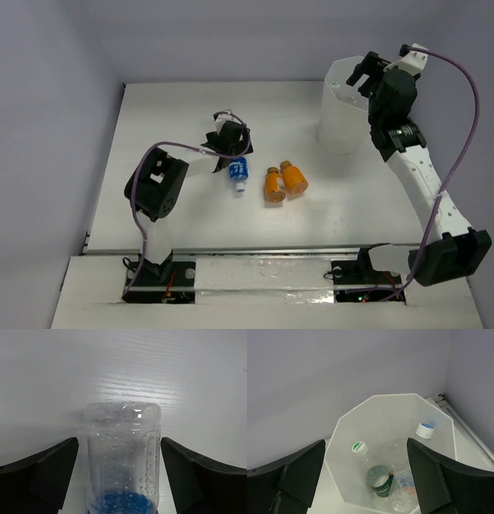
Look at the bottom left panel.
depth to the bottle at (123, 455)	142 mm
